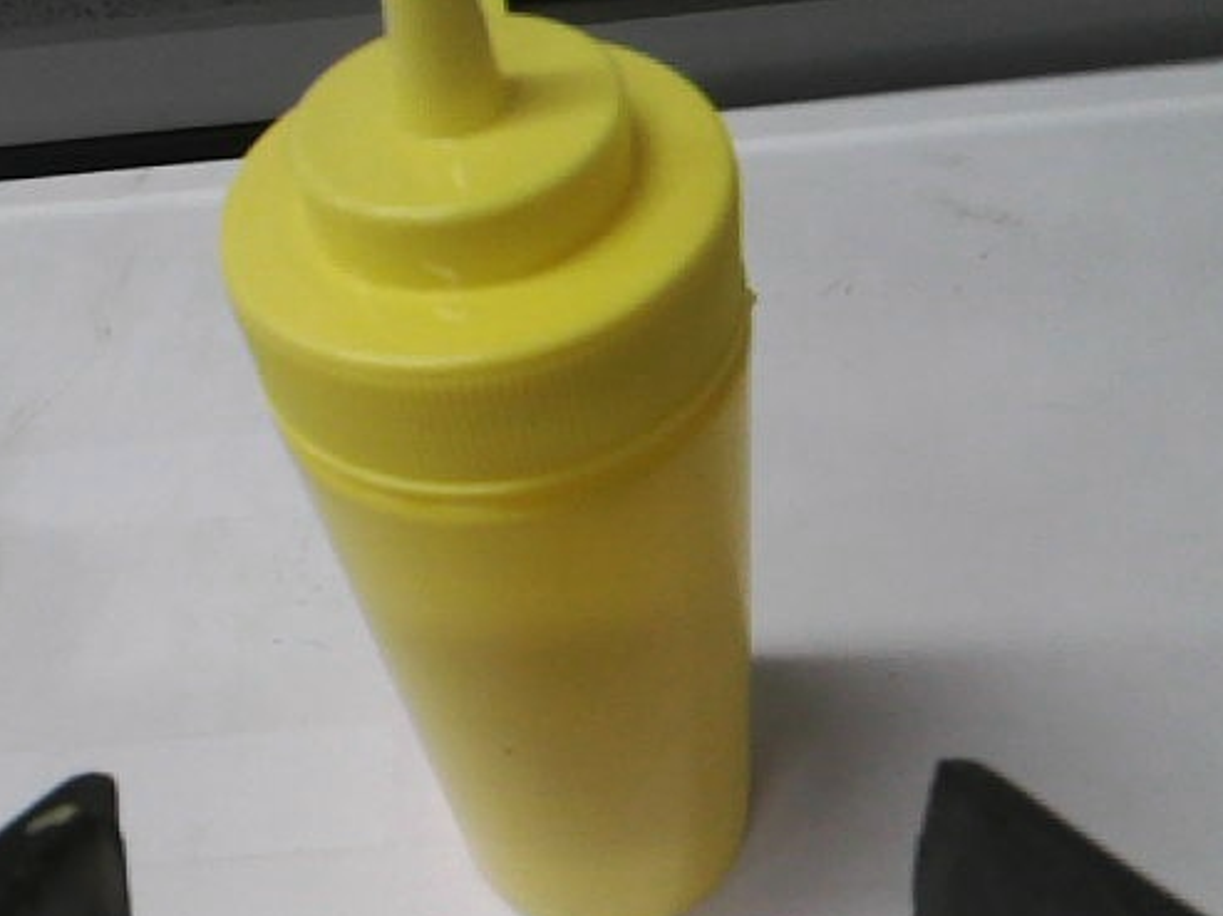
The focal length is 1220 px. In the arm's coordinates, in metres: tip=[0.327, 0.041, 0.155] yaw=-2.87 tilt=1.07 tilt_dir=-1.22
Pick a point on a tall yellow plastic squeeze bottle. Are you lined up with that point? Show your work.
Tall yellow plastic squeeze bottle: at (484, 237)
Going straight down, the gripper lands: below the picture
Offset right in the picture ≈ -0.002 m
Offset up in the picture ≈ 0.053 m
Picture right, in the arm's axes = (cos(yaw), sin(yaw)) = (cos(-2.87), sin(-2.87)) = (-0.963, -0.268)
Picture up, in the arm's axes = (-sin(yaw), cos(yaw)) = (0.268, -0.963)
Move = offset right * picture right + offset up * picture up = -0.002 * (-0.963, -0.268) + 0.053 * (0.268, -0.963) = (0.016, -0.051) m
Goal = tip + move = (0.327, 0.041) + (0.016, -0.051) = (0.343, -0.010) m
Length of the move = sqrt(0.016^2 + (-0.051)^2) = 0.053 m
Lined up (within 0.02 m)? 0.053 >= 0.02, so no
